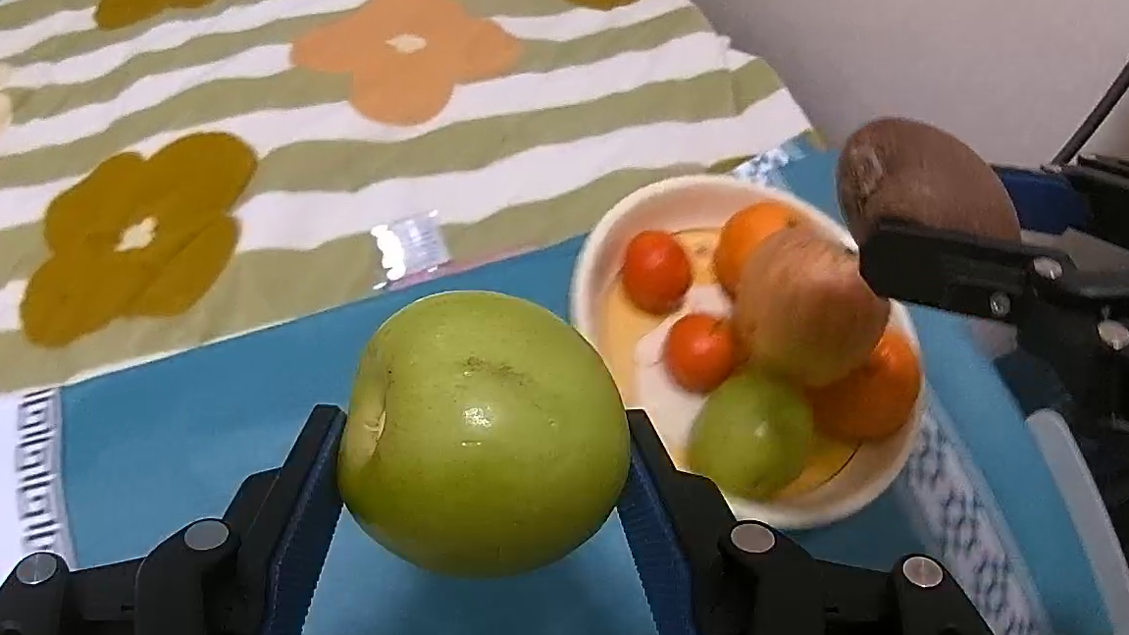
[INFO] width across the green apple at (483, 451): 48 mm
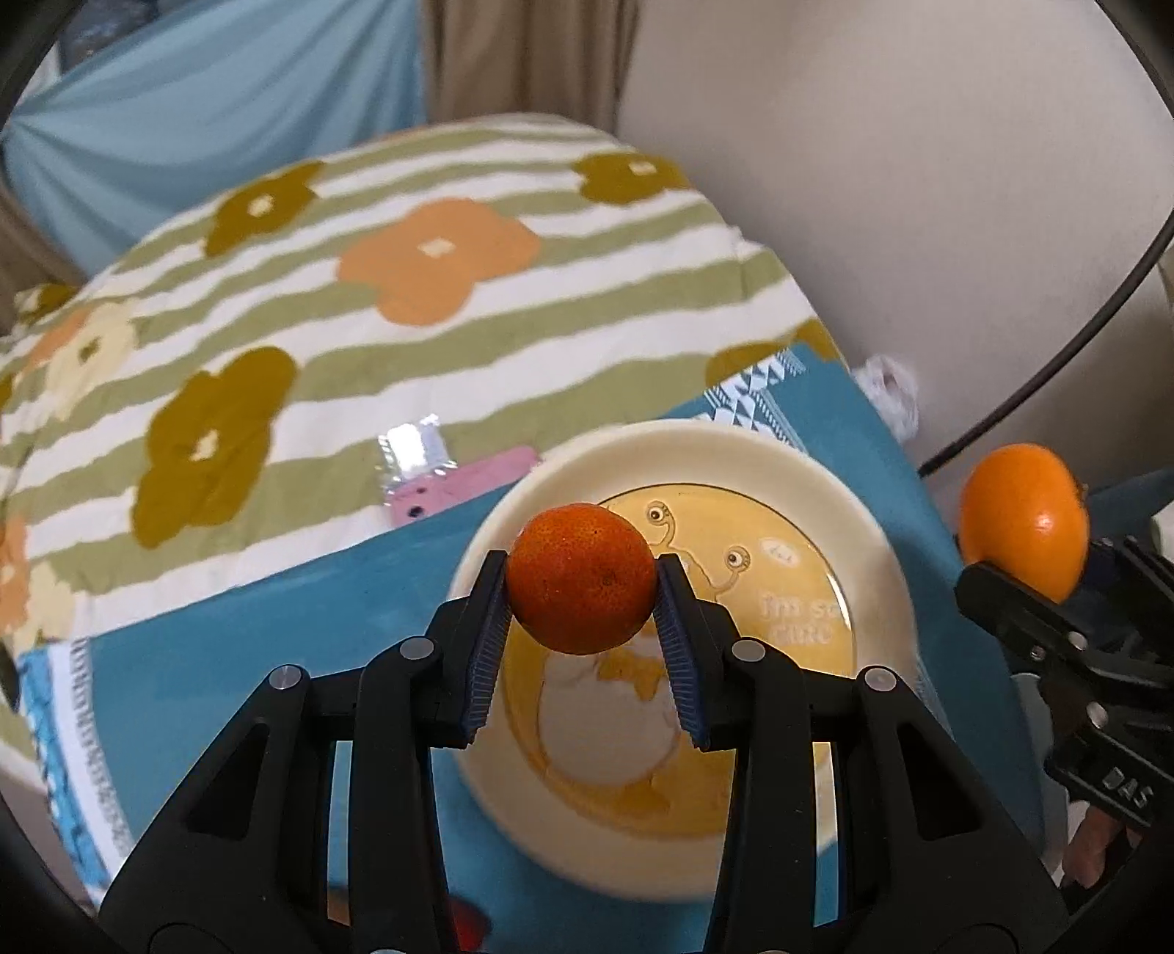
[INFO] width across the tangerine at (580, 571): 35 mm
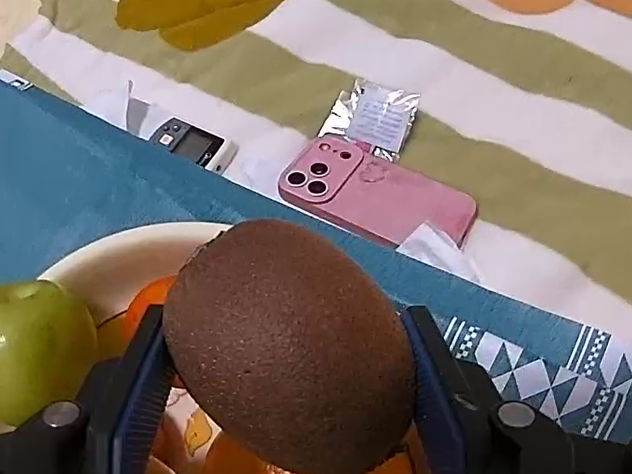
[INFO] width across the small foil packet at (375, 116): 68 mm
